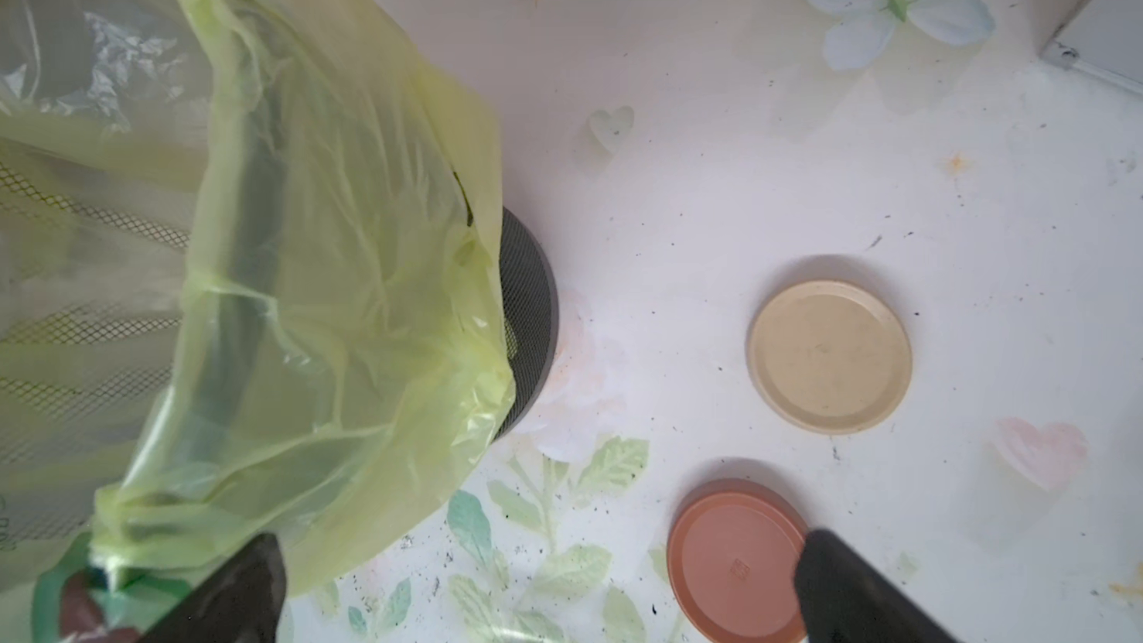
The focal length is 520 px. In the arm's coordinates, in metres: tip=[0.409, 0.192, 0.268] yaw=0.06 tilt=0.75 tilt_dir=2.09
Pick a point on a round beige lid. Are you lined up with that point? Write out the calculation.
Round beige lid: pixel (829, 343)
Going straight down, the gripper lands at: (697, 422)
Gap right in the image ≈ 0.075 m
Gap up in the image ≈ 0.045 m
Image right, in the arm's axes = (cos(yaw), sin(yaw)) = (cos(0.06), sin(0.06)) = (0.998, 0.060)
Image up, in the arm's axes = (-sin(yaw), cos(yaw)) = (-0.060, 0.998)
Move = gap right · image right + gap up · image up = 0.075 · (0.998, 0.060) + 0.045 · (-0.060, 0.998) = (0.072, 0.049) m
New position = tip + move = (0.409, 0.192) + (0.072, 0.049) = (0.481, 0.241) m
Length of the move = √(0.072² + 0.049²) = 0.087 m
Lined up (within 0.02 m)? 0.087 ≥ 0.02, so no
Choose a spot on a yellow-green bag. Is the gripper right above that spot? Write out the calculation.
Yellow-green bag: pixel (154, 53)
Going straight down, the gripper lands at: (697, 422)
Gap right in the image ≈ -0.184 m
Gap up in the image ≈ 0.146 m
Image right, in the arm's axes = (cos(yaw), sin(yaw)) = (cos(0.06), sin(0.06)) = (0.998, 0.060)
Image up, in the arm's axes = (-sin(yaw), cos(yaw)) = (-0.060, 0.998)
Move = gap right · image right + gap up · image up = -0.184 · (0.998, 0.060) + 0.146 · (-0.060, 0.998) = (-0.192, 0.135) m
New position = tip + move = (0.409, 0.192) + (-0.192, 0.135) = (0.217, 0.327) m
Length of the move = √((-0.192)² + 0.135²) = 0.235 m
Lined up (within 0.02 m)? 0.235 ≥ 0.02, so no
